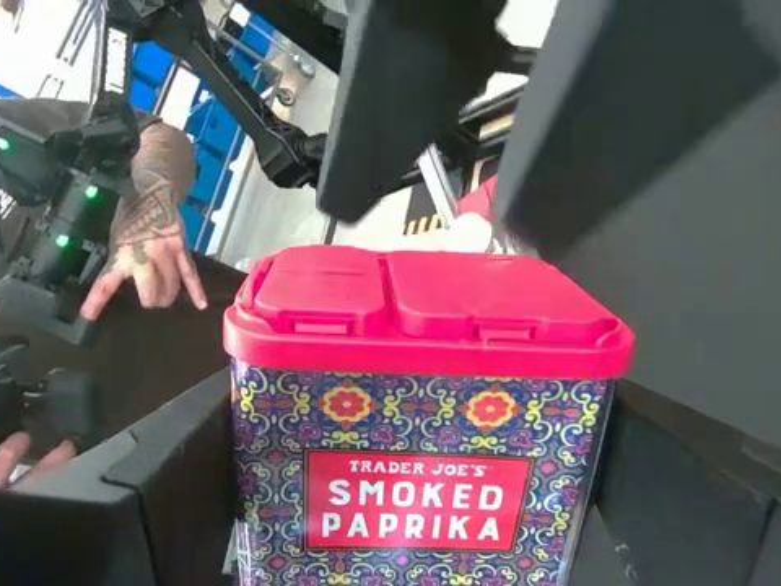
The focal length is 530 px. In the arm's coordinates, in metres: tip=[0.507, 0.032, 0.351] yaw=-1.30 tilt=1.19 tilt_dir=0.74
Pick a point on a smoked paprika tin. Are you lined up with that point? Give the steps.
Smoked paprika tin: at (427, 432)
Spot straight below the gripper: (422, 384)
Gap right in the picture ≈ 0.014 m
Gap up in the picture ≈ -0.017 m
Picture right, in the arm's axes = (cos(yaw), sin(yaw)) = (cos(-1.30), sin(-1.30)) = (0.267, -0.964)
Picture up, in the arm's axes = (-sin(yaw), cos(yaw)) = (0.964, 0.267)
Move = gap right × picture right + gap up × picture up = 0.014 × (0.267, -0.964) + (-0.017) × (0.964, 0.267) = (-0.013, -0.018) m
Target = tip + move = (0.507, 0.032) + (-0.013, -0.018) = (0.494, 0.014) m
Distance to move = √((-0.013)² + (-0.018)²) = 0.022 m
Lined up (within 0.02 m)? 0.022 ≥ 0.02, so no
